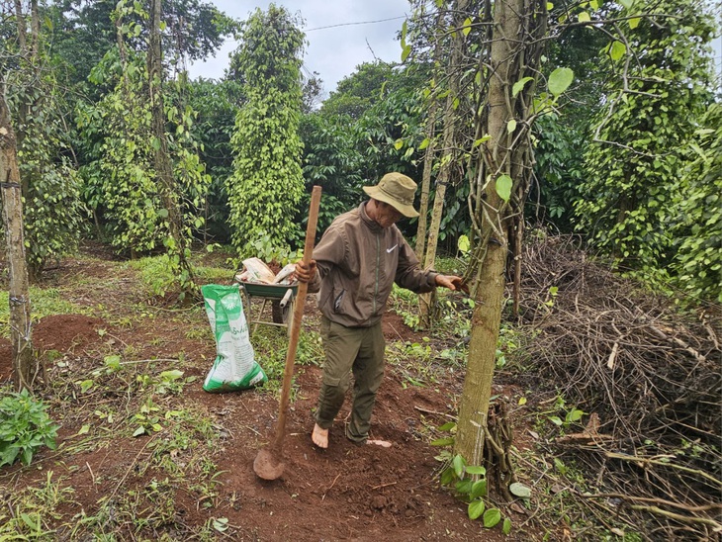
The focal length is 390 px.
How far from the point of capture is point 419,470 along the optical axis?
2.51 m

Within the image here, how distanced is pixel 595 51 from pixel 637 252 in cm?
713

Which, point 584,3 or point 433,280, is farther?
point 433,280

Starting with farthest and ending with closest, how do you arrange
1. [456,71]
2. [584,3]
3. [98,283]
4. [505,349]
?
[98,283] → [505,349] → [456,71] → [584,3]

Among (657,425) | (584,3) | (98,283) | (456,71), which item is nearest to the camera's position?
(584,3)

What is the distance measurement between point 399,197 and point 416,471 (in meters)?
1.75

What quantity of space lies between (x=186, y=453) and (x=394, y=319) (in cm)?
306

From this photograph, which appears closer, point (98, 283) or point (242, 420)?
point (242, 420)

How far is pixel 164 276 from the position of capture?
16.8 feet

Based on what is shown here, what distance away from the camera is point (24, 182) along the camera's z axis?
528 cm

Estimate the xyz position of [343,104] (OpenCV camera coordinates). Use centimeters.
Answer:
(-100, -967, 2247)

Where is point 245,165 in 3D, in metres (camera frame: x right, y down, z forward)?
(-2.23, -2.04, 7.51)

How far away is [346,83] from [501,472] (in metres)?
27.5

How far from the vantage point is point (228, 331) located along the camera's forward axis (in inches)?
117

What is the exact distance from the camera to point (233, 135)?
7.64 m

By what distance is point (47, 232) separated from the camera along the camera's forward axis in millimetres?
5602

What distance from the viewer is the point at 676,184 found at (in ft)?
16.3

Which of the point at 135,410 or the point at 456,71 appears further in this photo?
the point at 135,410

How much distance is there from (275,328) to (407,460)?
2.44 m

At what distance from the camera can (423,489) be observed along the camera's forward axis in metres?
2.33

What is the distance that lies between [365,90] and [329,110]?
381 centimetres

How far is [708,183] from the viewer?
3.54m

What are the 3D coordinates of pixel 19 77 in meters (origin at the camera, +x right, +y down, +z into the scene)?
(-3.96, -2.24, 4.48)
